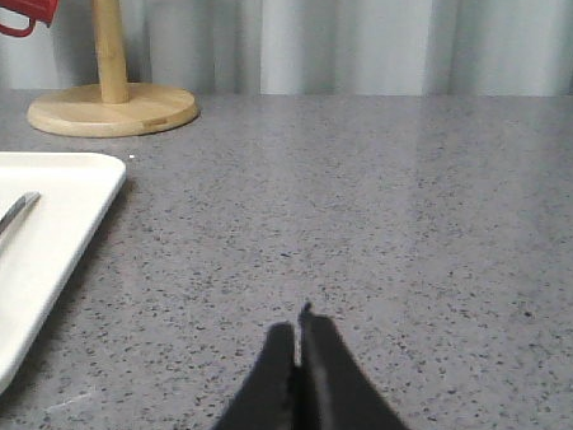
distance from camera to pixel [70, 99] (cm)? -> 57.7 cm
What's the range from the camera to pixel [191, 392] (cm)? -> 24.5 cm
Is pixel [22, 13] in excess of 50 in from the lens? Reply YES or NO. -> NO
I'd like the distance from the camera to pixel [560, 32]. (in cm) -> 63.8 cm
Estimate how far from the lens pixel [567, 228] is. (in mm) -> 381 mm
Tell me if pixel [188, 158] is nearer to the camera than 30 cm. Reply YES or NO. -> NO
